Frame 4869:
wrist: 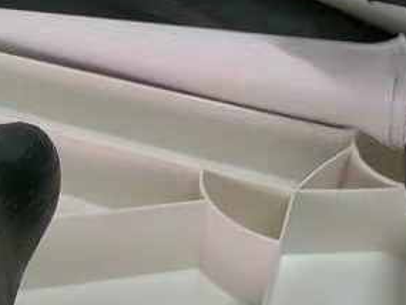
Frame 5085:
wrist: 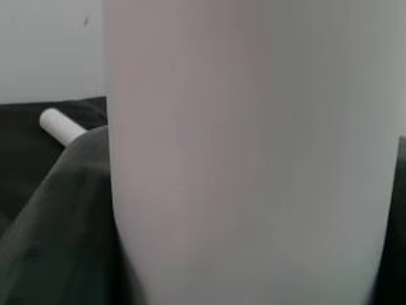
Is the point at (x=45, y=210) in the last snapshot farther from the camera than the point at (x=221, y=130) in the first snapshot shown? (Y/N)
N
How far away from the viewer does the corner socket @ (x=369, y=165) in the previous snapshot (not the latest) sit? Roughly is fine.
Approximately 248 millimetres
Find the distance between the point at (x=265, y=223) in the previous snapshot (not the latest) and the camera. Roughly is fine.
Approximately 228 millimetres
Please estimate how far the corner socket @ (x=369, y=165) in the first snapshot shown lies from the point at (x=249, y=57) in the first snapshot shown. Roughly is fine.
Approximately 72 millimetres
